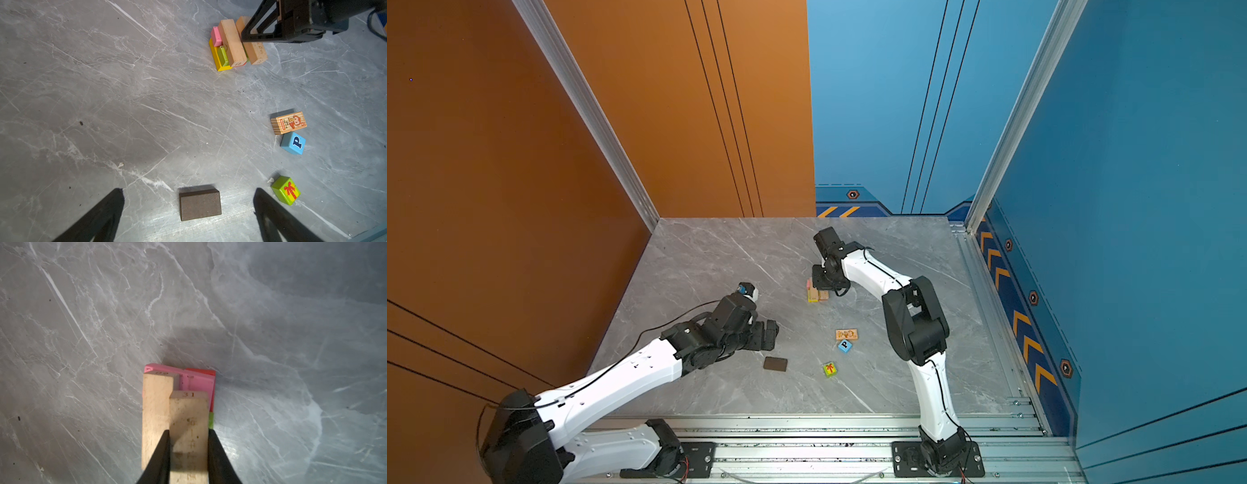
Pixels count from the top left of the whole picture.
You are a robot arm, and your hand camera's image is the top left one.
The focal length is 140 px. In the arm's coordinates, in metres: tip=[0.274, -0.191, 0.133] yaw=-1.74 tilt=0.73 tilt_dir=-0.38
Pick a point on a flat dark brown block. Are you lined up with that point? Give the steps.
Flat dark brown block: at (200, 204)
Going straight down, the gripper lands at: (173, 174)
Offset right in the image ≈ 0.038 m
Offset up in the image ≈ -0.038 m
Image right, in the arm's axes = (cos(yaw), sin(yaw)) = (cos(-1.74), sin(-1.74)) = (-0.168, -0.986)
Image up, in the arm's axes = (-sin(yaw), cos(yaw)) = (0.986, -0.168)
Move = offset right × image right + offset up × image up = 0.038 × (-0.168, -0.986) + (-0.038) × (0.986, -0.168) = (-0.044, -0.031) m
Target = tip + move = (0.274, -0.191) + (-0.044, -0.031) = (0.230, -0.222) m
Distance to move = √((-0.044)² + (-0.031)²) = 0.054 m
Lined up (within 0.02 m)? 0.054 ≥ 0.02, so no
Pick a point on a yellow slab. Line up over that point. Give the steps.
Yellow slab: at (216, 60)
Going straight down, the gripper lands at: (173, 174)
Offset right in the image ≈ 0.076 m
Offset up in the image ≈ 0.187 m
Image right, in the arm's axes = (cos(yaw), sin(yaw)) = (cos(-1.74), sin(-1.74)) = (-0.168, -0.986)
Image up, in the arm's axes = (-sin(yaw), cos(yaw)) = (0.986, -0.168)
Move = offset right × image right + offset up × image up = 0.076 × (-0.168, -0.986) + 0.187 × (0.986, -0.168) = (0.172, -0.106) m
Target = tip + move = (0.274, -0.191) + (0.172, -0.106) = (0.446, -0.297) m
Distance to move = √(0.172² + (-0.106)²) = 0.202 m
Already lined up (within 0.02 m)? 0.202 ≥ 0.02, so no
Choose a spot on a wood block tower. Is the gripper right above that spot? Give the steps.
Wood block tower: at (228, 45)
Going straight down, the gripper lands at: (173, 174)
Offset right in the image ≈ 0.083 m
Offset up in the image ≈ 0.188 m
Image right, in the arm's axes = (cos(yaw), sin(yaw)) = (cos(-1.74), sin(-1.74)) = (-0.168, -0.986)
Image up, in the arm's axes = (-sin(yaw), cos(yaw)) = (0.986, -0.168)
Move = offset right × image right + offset up × image up = 0.083 × (-0.168, -0.986) + 0.188 × (0.986, -0.168) = (0.171, -0.113) m
Target = tip + move = (0.274, -0.191) + (0.171, -0.113) = (0.445, -0.304) m
Distance to move = √(0.171² + (-0.113)²) = 0.205 m
Lined up (within 0.02 m)? 0.205 ≥ 0.02, so no
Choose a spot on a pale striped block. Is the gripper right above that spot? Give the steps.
Pale striped block: at (289, 122)
Going straight down, the gripper lands at: (173, 174)
Offset right in the image ≈ 0.207 m
Offset up in the image ≈ 0.078 m
Image right, in the arm's axes = (cos(yaw), sin(yaw)) = (cos(-1.74), sin(-1.74)) = (-0.168, -0.986)
Image up, in the arm's axes = (-sin(yaw), cos(yaw)) = (0.986, -0.168)
Move = offset right × image right + offset up × image up = 0.207 × (-0.168, -0.986) + 0.078 × (0.986, -0.168) = (0.042, -0.217) m
Target = tip + move = (0.274, -0.191) + (0.042, -0.217) = (0.316, -0.408) m
Distance to move = √(0.042² + (-0.217)²) = 0.221 m
Lined up (within 0.02 m)? 0.221 ≥ 0.02, so no
